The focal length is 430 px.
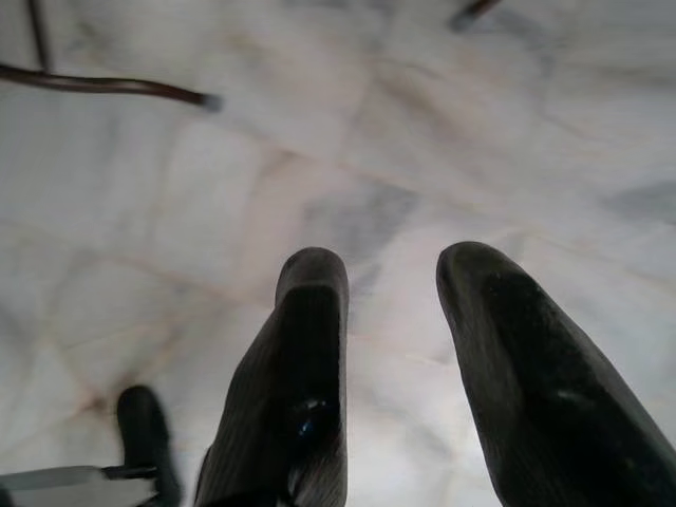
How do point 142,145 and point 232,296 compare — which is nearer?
point 232,296

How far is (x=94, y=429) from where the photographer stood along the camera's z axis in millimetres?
648

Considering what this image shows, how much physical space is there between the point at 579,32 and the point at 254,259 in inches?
29.49

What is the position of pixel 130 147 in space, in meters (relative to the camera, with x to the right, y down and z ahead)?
(-0.375, -0.188, 0.760)

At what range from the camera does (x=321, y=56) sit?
0.776 m

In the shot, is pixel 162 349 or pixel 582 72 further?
pixel 582 72

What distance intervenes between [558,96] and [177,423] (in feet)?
2.862

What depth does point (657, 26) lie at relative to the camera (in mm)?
821

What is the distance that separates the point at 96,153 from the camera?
0.766 metres

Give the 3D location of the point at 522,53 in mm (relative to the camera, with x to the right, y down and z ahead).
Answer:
(345, -374, 797)

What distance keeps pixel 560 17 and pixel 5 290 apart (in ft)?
3.664

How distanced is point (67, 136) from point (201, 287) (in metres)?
0.403

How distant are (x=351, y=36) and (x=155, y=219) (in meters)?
0.481

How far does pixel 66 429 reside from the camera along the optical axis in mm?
648

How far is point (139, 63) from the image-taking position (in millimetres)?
786

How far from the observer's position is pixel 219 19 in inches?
31.13

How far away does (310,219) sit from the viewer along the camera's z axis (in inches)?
27.21

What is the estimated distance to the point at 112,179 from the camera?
0.751 m

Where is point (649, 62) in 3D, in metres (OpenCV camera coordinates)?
(0.595, -0.364, 0.815)

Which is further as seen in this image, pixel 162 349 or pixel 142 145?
pixel 142 145

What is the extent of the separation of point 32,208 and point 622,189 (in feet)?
3.540
